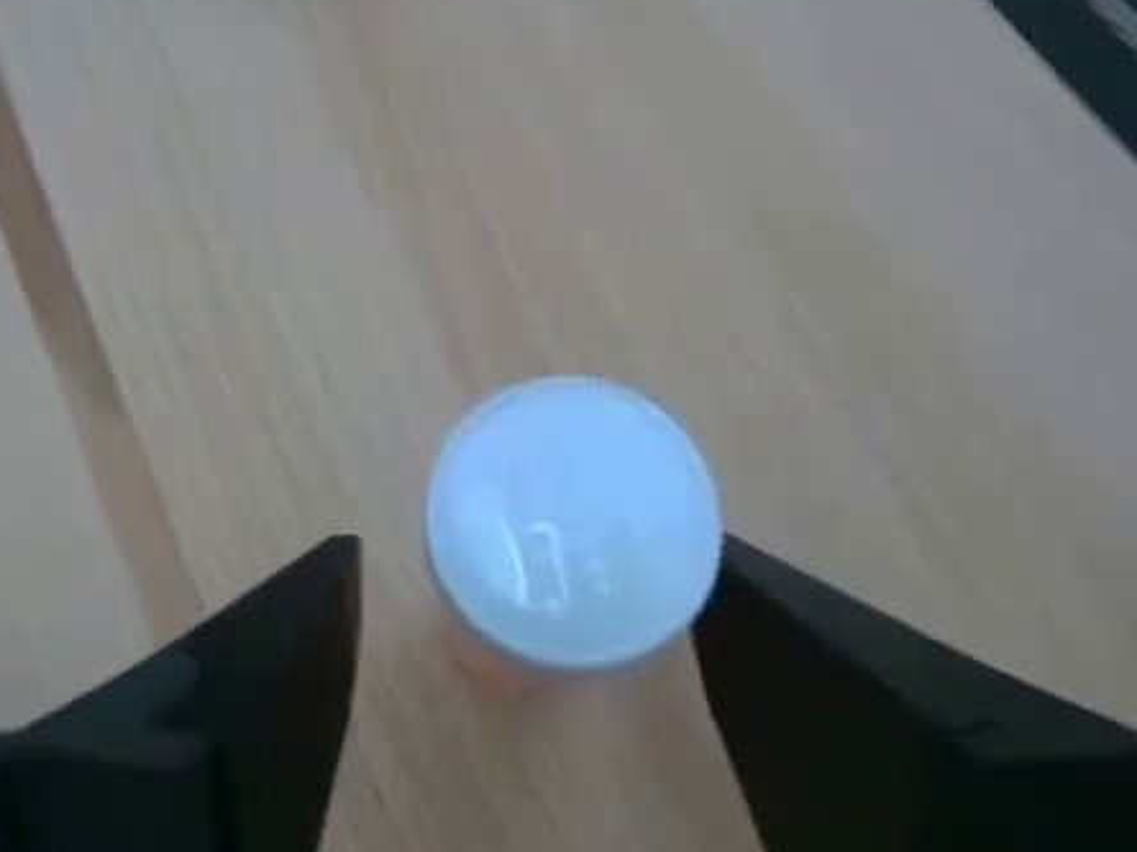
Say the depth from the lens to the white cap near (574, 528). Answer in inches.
3.0
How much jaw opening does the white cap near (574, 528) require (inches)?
1.1
